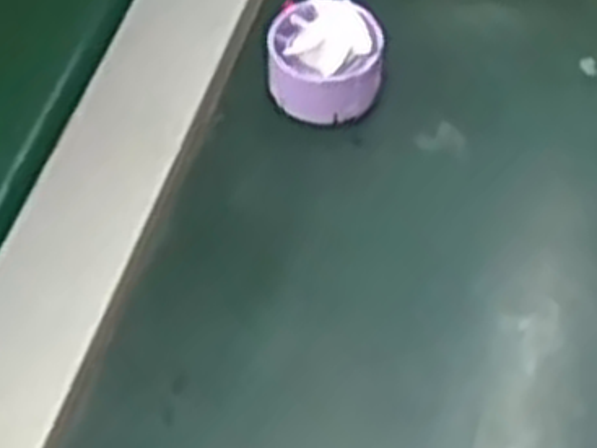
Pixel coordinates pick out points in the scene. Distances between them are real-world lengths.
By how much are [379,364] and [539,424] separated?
0.193 ft

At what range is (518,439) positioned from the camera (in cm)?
44.2

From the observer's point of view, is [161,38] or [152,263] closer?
[152,263]

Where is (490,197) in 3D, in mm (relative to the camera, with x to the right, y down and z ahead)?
(75, -10, 509)

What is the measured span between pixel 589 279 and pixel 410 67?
0.121 metres

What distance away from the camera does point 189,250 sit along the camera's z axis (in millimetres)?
486

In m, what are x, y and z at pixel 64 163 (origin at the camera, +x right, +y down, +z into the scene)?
(-0.093, -0.024, 0.519)

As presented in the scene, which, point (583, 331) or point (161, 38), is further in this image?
point (161, 38)

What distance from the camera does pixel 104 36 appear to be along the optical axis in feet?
1.839

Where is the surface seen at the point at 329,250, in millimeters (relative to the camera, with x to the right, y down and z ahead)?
(12, 10, 492)

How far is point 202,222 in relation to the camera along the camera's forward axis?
1.624 ft

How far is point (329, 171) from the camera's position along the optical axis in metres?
0.515

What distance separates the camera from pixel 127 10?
0.566m

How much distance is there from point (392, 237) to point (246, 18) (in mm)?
127

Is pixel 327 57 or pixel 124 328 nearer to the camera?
pixel 124 328

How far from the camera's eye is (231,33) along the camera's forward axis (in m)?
0.549

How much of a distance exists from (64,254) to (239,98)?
102 mm

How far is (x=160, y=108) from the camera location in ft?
1.743

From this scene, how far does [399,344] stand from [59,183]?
15.0 centimetres

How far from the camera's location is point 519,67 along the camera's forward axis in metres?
0.548

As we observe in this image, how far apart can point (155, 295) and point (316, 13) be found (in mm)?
136
